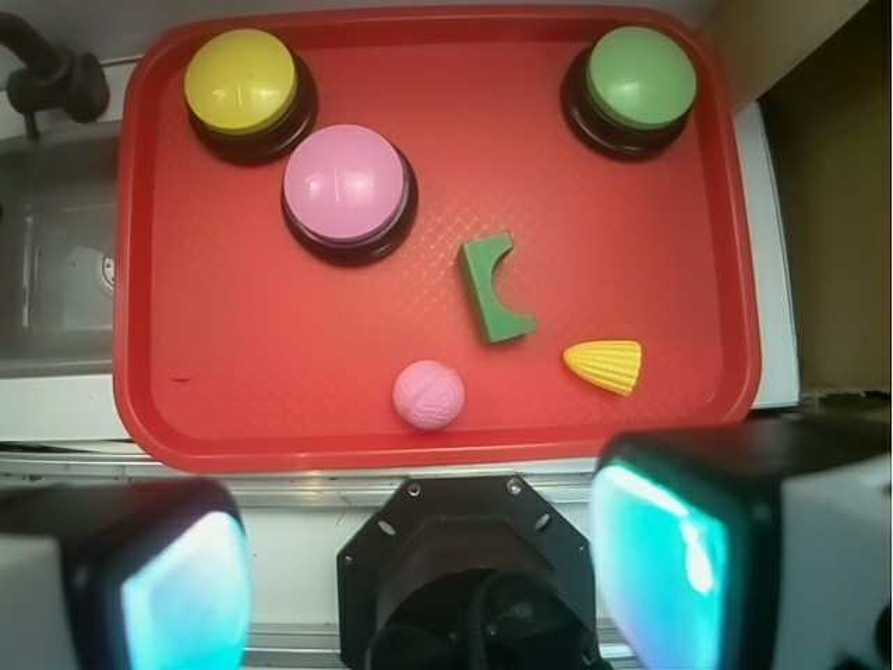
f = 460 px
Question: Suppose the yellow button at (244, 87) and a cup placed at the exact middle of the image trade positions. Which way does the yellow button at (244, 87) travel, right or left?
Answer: Right.

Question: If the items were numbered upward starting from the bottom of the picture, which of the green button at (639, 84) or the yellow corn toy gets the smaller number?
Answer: The yellow corn toy.

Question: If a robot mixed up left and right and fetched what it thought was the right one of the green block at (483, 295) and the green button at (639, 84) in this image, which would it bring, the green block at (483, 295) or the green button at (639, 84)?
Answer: The green block.

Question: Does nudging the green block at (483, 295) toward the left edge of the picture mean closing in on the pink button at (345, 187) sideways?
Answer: Yes.

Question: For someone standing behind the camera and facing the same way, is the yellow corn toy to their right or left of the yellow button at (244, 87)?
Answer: Right.

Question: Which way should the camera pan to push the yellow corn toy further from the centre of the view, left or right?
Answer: Left.

